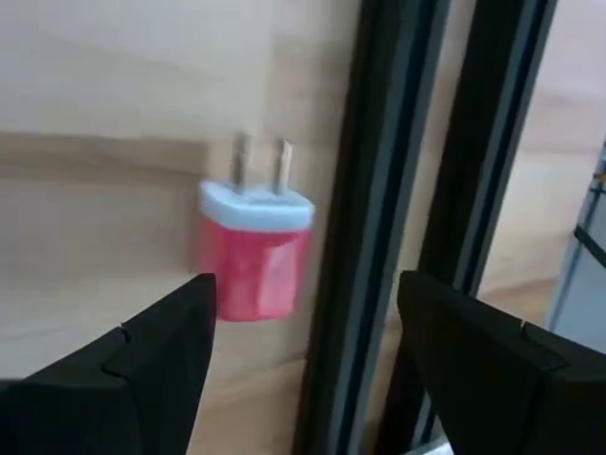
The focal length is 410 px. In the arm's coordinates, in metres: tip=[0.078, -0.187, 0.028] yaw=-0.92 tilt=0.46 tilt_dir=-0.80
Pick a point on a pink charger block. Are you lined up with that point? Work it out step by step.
Pink charger block: pixel (258, 220)
Spot straight below the gripper: (296, 276)
Gap right in the image ≈ -0.012 m
Gap up in the image ≈ 0.019 m
Image right, in the arm's axes = (cos(yaw), sin(yaw)) = (cos(-0.92), sin(-0.92)) = (0.606, -0.796)
Image up, in the arm's axes = (-sin(yaw), cos(yaw)) = (0.796, 0.606)
Move = gap right · image right + gap up · image up = -0.012 · (0.606, -0.796) + 0.019 · (0.796, 0.606) = (0.008, 0.021) m
New position = tip + move = (0.078, -0.187) + (0.008, 0.021) = (0.086, -0.166) m
Distance to move = √(0.008² + 0.021²) = 0.022 m
Lined up (within 0.02 m)? 0.022 ≥ 0.02, so no
